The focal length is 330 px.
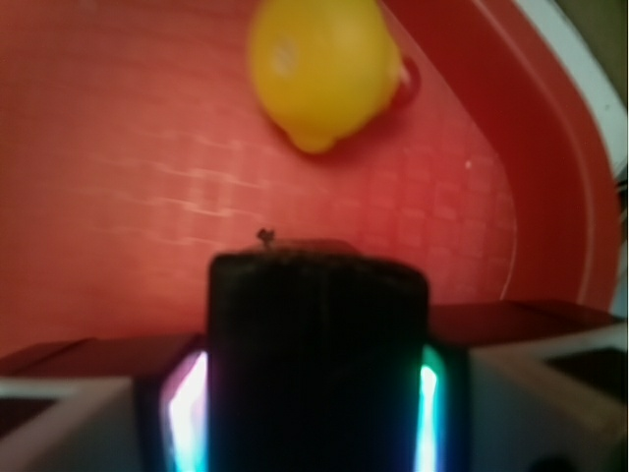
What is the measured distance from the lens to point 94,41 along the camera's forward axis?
0.077 meters

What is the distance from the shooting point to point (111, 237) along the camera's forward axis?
0.076 m

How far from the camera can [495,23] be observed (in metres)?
0.063

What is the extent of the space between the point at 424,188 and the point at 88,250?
8.3 cm

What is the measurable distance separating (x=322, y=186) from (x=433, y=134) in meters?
0.031

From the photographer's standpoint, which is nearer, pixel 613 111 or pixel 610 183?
pixel 610 183

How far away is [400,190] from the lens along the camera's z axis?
79mm

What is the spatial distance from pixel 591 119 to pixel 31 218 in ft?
0.429

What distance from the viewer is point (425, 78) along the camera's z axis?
7.9 cm

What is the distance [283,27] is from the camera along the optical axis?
2.26 inches

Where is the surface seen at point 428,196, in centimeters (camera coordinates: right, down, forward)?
(3.2, -1.1, 7.9)

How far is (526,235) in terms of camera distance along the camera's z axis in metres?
0.076

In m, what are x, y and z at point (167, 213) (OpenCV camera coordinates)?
(-0.031, -0.006, 0.077)

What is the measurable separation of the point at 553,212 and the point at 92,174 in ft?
0.356

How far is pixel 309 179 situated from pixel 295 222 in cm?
1.1

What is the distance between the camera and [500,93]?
0.230 feet

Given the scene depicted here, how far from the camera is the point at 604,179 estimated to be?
2.51 inches

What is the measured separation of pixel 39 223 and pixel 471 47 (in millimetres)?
109

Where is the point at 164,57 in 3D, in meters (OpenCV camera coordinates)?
(-0.034, -0.046, 0.078)
